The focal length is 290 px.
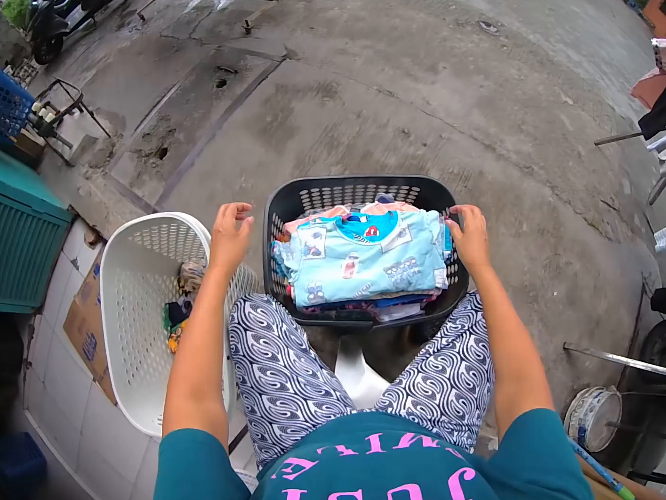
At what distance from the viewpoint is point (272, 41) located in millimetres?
1290

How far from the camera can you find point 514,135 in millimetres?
1132

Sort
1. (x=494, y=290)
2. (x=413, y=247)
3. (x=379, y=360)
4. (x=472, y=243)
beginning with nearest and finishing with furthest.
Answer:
(x=494, y=290) < (x=472, y=243) < (x=413, y=247) < (x=379, y=360)

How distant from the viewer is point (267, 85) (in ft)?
3.90

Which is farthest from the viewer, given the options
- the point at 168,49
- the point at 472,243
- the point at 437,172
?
the point at 168,49

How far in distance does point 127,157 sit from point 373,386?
141.5 centimetres

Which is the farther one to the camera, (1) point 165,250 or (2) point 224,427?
(1) point 165,250

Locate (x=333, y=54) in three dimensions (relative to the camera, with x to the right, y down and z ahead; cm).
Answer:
(0.6, -102.0, 126.0)

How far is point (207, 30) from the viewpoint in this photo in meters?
1.36

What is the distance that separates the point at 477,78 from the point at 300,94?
0.94 meters

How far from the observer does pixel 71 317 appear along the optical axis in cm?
87.9

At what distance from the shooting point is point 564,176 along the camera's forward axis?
1.08m

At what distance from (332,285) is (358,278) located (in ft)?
0.16

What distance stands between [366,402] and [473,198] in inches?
35.05

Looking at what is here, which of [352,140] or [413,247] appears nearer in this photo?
[413,247]

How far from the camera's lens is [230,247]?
1.395 feet

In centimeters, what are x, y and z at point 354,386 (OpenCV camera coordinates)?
(4.3, 26.8, 52.7)

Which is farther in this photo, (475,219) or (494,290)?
(475,219)

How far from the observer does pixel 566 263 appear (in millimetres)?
971

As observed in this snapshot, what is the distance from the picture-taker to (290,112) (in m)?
1.15

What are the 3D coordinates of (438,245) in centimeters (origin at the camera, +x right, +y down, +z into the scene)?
(22.7, -1.2, 59.7)

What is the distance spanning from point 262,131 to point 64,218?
3.487ft

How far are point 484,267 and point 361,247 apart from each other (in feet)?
0.79
